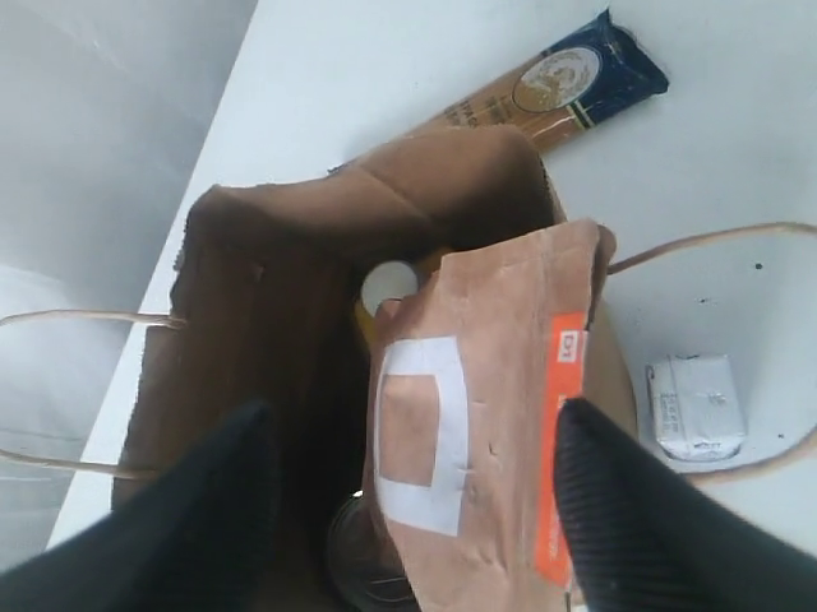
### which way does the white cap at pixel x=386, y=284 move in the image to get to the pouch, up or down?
down

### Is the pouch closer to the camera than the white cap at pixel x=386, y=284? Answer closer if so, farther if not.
closer

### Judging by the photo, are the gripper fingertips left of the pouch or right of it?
left

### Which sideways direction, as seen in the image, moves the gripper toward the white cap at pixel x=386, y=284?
left

